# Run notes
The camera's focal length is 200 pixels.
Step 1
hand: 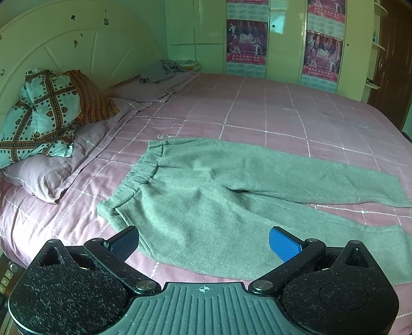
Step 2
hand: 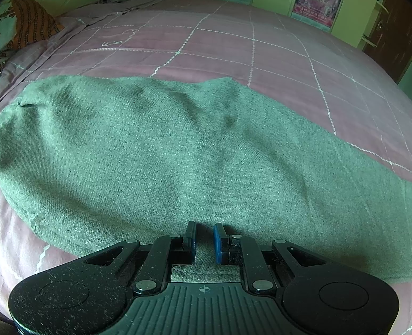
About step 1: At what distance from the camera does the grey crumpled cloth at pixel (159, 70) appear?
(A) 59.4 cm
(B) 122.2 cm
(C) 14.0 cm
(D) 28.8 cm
B

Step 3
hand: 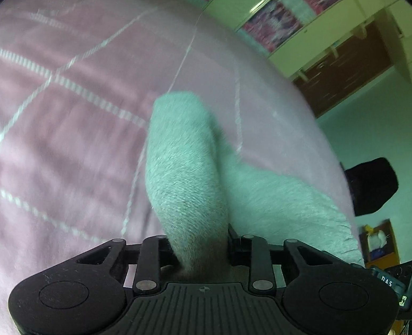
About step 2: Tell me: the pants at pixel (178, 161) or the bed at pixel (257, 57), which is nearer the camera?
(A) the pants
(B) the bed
A

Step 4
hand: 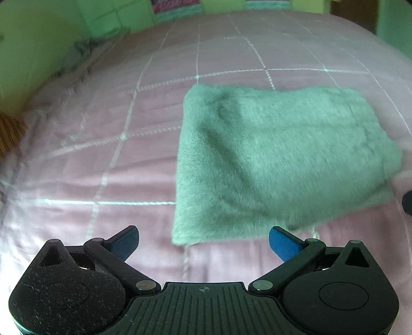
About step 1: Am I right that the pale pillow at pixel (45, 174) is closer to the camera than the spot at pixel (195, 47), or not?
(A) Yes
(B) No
A

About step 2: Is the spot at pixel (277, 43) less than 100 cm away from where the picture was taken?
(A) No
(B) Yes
B

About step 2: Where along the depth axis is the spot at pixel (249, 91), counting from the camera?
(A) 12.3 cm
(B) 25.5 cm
B

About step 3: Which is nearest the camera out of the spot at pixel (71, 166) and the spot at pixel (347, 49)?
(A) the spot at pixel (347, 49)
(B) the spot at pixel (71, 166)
B

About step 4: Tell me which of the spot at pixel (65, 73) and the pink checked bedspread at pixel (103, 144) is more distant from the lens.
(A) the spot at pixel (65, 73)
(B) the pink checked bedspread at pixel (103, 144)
A

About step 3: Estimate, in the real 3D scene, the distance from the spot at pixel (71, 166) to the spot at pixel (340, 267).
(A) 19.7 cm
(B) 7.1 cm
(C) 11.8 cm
A

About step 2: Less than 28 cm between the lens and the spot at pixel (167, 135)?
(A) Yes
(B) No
A

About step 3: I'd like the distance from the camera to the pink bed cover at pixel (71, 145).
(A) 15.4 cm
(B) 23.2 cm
A

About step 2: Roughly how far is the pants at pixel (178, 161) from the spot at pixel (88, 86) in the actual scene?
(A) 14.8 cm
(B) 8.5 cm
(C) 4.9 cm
A

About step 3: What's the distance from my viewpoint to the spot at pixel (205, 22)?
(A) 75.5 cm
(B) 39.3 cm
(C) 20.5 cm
A

